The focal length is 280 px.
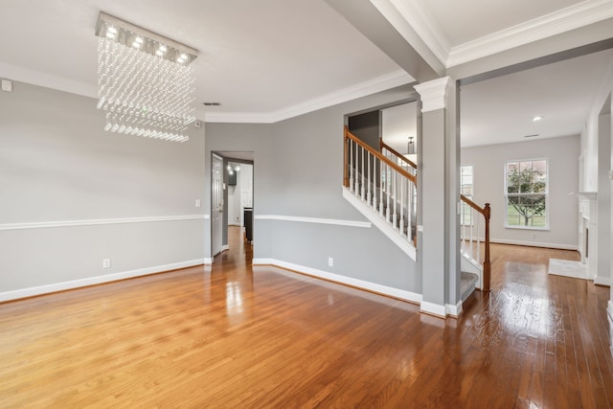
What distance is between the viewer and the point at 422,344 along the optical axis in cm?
234

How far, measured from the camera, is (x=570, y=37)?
2.22 metres

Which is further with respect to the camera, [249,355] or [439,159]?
[439,159]

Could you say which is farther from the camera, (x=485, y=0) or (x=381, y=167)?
(x=381, y=167)

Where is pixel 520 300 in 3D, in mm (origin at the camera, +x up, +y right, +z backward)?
(-1174, 2625, -3406)

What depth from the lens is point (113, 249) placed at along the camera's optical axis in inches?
158

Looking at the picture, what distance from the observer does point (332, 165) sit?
4.13 meters

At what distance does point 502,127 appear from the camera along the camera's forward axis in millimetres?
5898

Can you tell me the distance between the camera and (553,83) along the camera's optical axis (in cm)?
367

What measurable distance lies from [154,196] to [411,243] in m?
3.87

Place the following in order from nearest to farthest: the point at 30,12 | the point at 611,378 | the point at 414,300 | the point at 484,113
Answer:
the point at 611,378, the point at 30,12, the point at 414,300, the point at 484,113

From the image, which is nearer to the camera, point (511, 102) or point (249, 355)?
point (249, 355)

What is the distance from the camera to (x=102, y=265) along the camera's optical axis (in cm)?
391

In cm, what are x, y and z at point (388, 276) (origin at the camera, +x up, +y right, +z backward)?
(-91, 103, -350)

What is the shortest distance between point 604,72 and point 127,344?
5.84 meters

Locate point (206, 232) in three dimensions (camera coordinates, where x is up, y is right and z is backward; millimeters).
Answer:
(-504, -1816, -5039)

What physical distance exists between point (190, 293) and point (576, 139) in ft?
28.8

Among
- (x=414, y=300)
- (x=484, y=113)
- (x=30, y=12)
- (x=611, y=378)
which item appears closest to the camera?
(x=611, y=378)

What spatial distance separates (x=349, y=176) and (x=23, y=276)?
425 centimetres

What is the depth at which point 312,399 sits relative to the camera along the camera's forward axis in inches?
66.6

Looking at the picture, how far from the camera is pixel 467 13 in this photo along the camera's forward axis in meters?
2.21

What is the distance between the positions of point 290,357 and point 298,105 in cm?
362

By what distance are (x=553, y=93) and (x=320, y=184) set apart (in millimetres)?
3582
